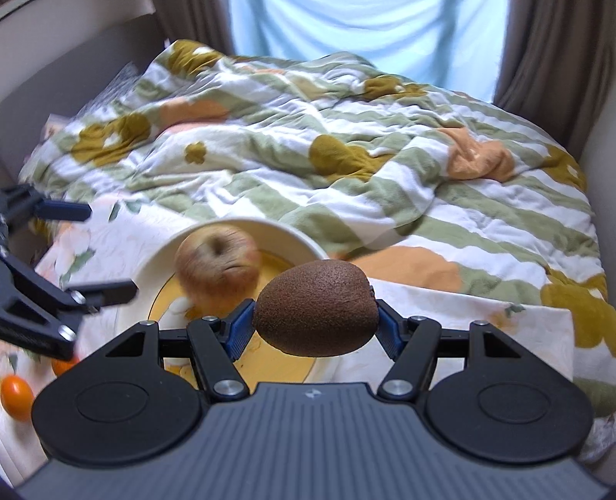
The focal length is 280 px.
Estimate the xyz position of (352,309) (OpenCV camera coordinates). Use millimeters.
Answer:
(16, 29, 113)

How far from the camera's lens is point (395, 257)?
0.442 m

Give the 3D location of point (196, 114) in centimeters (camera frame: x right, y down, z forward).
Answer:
(-34.2, -36.5, 75.4)

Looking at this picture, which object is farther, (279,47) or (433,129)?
(279,47)

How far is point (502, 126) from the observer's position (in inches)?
28.83

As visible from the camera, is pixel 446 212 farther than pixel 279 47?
No

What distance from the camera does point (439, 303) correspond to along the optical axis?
0.795ft

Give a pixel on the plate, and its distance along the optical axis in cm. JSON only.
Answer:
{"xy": [292, 237], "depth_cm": 24.7}

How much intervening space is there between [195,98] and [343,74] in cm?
50.3

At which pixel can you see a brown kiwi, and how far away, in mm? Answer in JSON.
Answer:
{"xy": [317, 312], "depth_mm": 112}

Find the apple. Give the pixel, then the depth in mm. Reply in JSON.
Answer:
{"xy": [217, 264], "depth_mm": 197}

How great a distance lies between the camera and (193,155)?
652 mm

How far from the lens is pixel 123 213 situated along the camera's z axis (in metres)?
0.330

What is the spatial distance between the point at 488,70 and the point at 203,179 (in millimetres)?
1226

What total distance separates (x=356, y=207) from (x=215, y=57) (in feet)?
2.547

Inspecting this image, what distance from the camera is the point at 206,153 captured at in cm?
64.9

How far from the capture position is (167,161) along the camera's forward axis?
2.139ft

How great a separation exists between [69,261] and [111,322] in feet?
0.465

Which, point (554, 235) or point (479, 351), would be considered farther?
point (554, 235)

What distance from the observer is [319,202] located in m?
0.488
